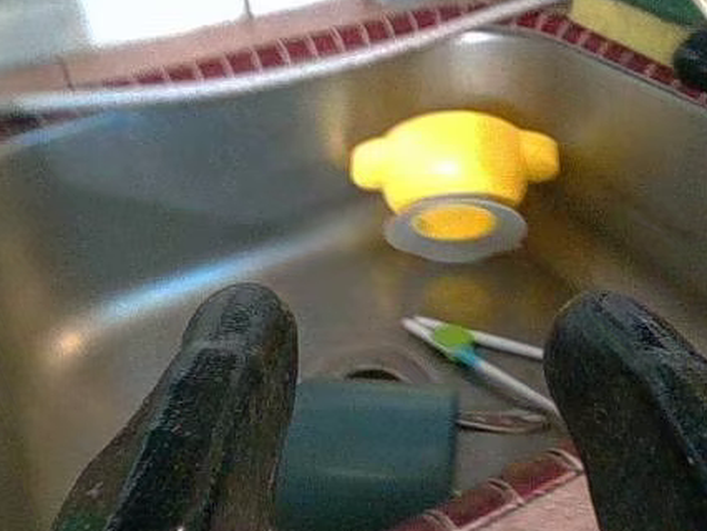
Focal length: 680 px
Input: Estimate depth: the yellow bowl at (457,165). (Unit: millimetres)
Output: 435
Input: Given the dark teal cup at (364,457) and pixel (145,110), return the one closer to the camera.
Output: dark teal cup at (364,457)
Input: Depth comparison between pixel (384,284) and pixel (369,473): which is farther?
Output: pixel (384,284)
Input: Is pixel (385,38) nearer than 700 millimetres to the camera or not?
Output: Yes.
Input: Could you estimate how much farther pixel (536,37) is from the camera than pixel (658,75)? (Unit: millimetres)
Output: 71
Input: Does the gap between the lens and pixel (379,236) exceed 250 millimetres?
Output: Yes.
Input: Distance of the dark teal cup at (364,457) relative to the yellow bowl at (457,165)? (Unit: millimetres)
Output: 216
